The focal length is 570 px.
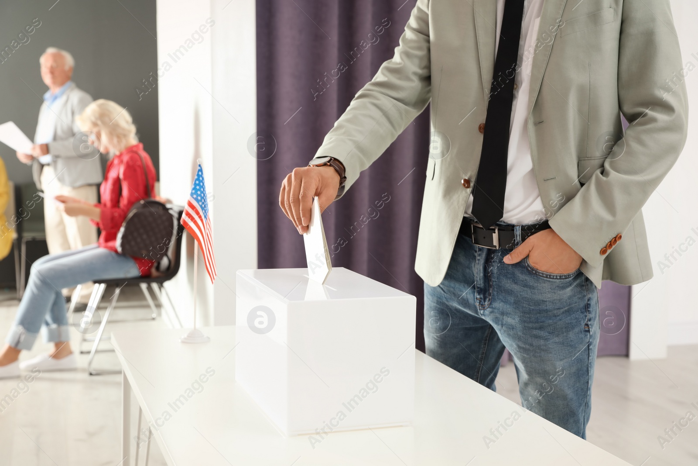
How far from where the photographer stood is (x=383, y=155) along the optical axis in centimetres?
234

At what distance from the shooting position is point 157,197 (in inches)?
141

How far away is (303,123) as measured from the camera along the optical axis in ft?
7.39

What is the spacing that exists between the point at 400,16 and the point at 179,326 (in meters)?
2.24

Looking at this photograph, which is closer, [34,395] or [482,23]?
[482,23]

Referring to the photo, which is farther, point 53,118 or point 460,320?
point 53,118

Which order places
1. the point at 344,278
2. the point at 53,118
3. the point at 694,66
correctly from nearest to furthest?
the point at 344,278 → the point at 694,66 → the point at 53,118

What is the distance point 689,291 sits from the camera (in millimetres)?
3350

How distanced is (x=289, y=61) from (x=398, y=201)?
2.34 ft

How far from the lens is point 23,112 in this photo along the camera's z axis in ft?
14.9

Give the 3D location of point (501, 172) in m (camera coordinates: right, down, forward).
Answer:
(0.28, -0.11, 1.03)

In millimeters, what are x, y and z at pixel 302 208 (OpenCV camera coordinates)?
(-64, -34, 789)

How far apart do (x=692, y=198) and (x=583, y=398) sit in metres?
2.83

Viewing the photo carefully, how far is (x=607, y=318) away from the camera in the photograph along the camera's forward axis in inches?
118

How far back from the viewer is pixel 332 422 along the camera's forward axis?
2.47ft

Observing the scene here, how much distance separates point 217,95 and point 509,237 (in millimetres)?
1614

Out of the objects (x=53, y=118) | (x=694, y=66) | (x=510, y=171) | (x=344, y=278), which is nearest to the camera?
(x=344, y=278)

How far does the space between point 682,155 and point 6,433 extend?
11.7 feet

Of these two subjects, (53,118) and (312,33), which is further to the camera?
(53,118)

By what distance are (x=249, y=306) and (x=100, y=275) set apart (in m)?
2.26

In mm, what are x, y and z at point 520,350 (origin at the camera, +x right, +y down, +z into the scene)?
(310, 211, 1026)

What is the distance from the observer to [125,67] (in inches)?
187

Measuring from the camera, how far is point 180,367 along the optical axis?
99cm
